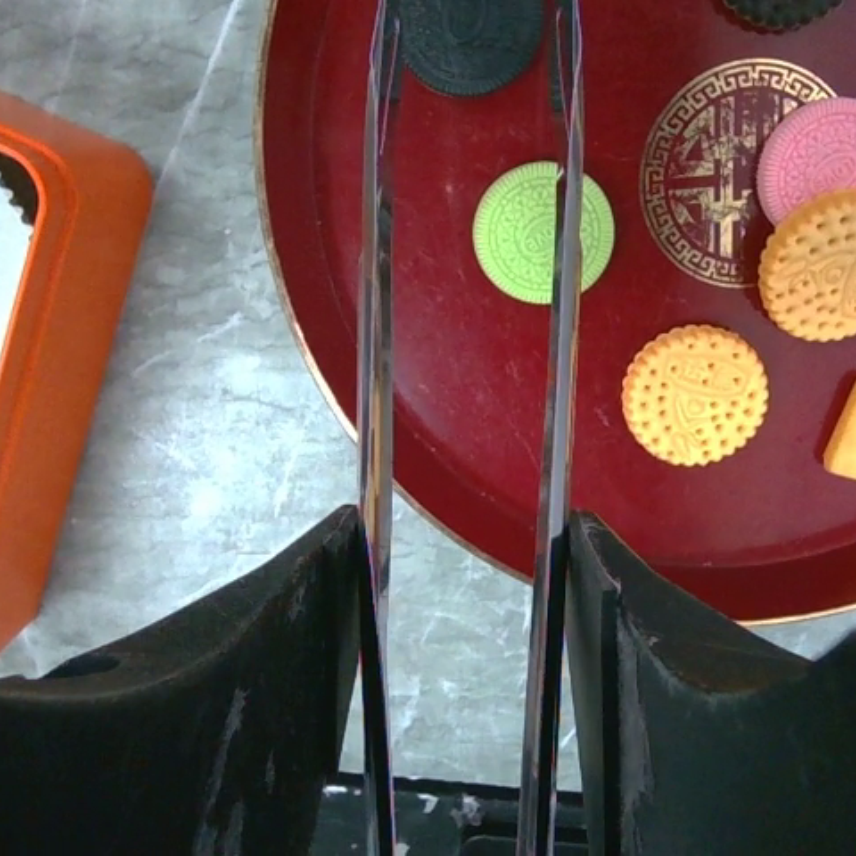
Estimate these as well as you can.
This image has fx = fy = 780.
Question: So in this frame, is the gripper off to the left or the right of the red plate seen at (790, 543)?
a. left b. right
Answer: a.

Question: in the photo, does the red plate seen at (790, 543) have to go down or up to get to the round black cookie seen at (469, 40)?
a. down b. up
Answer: b.

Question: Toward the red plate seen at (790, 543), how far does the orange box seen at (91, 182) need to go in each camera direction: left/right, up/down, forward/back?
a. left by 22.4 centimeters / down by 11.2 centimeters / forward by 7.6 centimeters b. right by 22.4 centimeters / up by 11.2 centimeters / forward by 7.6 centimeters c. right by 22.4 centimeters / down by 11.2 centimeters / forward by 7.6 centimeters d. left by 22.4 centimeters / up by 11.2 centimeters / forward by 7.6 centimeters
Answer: c.

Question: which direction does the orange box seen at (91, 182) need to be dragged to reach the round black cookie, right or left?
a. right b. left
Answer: a.

